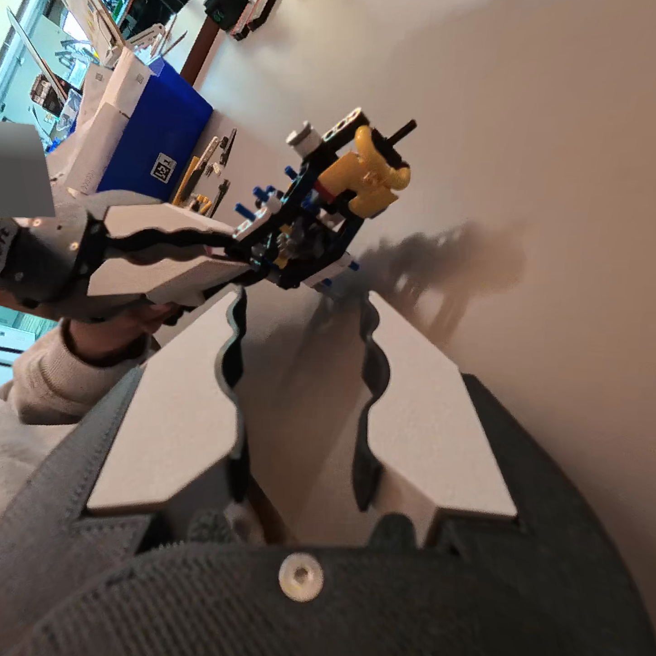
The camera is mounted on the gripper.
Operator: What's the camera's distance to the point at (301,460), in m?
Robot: 0.235
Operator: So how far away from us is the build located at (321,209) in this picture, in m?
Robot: 0.203
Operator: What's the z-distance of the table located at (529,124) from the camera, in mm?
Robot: 203
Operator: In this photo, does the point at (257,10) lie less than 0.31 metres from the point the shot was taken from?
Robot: No.
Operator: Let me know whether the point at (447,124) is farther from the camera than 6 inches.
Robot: Yes.
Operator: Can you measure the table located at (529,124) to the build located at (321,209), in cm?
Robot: 12.0
